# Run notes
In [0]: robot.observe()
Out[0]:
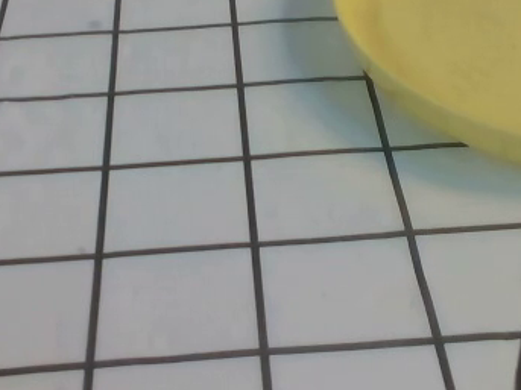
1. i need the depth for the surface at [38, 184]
around 30.9 cm
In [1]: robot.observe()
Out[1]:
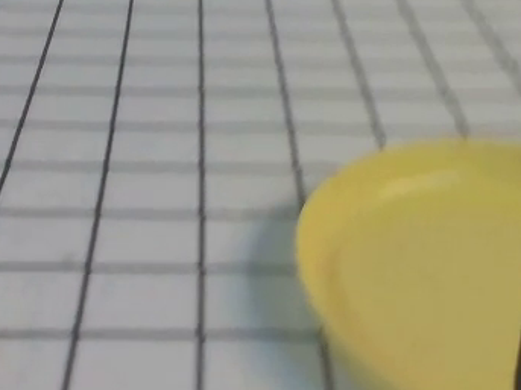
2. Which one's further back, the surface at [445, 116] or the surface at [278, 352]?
the surface at [445, 116]
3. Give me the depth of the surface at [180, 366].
around 34.7 cm
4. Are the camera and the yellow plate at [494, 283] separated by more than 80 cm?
nope
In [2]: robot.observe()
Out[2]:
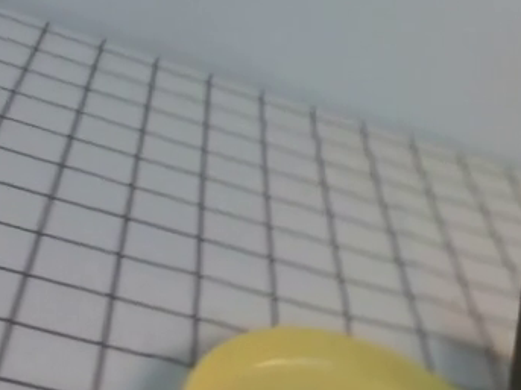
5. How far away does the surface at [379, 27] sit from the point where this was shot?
around 75.8 cm
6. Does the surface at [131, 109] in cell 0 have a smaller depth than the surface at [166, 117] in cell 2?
yep
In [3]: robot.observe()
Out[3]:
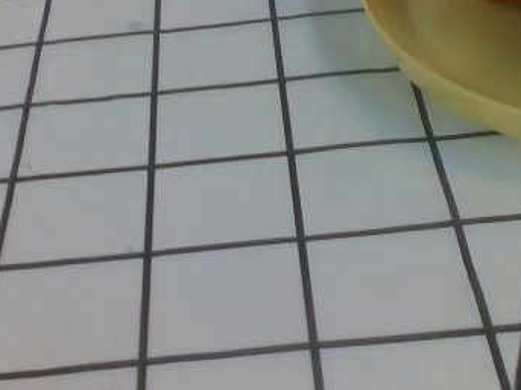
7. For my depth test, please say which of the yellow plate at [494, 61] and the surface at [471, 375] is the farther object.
the yellow plate at [494, 61]
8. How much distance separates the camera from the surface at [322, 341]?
around 26.0 cm
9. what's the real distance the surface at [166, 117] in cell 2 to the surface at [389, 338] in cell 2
around 24.9 cm
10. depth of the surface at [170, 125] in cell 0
around 32.7 cm
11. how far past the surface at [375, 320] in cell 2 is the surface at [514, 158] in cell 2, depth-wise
around 26.1 cm
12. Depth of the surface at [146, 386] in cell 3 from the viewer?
around 25.5 cm
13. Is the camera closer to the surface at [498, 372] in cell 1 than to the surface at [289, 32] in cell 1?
yep
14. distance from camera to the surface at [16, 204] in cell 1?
around 42.8 cm
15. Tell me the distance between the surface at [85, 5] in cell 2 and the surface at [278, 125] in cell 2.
around 19.0 cm
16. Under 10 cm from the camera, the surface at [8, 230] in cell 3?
nope
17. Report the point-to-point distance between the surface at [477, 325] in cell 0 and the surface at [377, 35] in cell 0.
around 13.4 cm
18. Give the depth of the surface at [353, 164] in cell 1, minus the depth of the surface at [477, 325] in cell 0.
16.9 cm
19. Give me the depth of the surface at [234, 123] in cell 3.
around 32.7 cm
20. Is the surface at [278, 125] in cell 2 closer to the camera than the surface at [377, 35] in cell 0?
nope
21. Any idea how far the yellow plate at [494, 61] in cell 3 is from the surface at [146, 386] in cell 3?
around 17.1 cm
